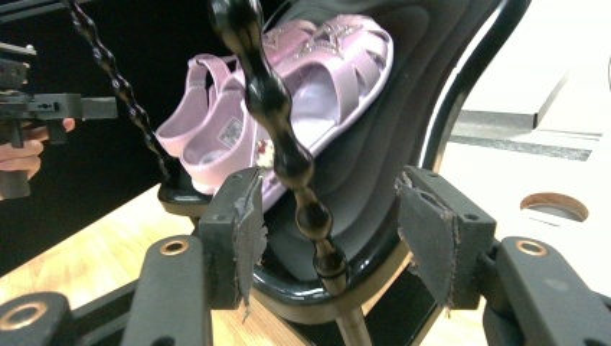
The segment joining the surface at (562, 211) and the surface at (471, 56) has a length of 0.20 m.
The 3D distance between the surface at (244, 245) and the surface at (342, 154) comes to 0.14 m.
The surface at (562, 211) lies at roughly 0.28 m from the camera.
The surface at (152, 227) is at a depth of 0.46 m.
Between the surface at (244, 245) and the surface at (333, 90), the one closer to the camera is the surface at (244, 245).
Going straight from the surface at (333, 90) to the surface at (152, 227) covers 0.38 m.
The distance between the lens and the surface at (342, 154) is 0.21 m.
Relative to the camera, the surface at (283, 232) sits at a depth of 0.20 m.
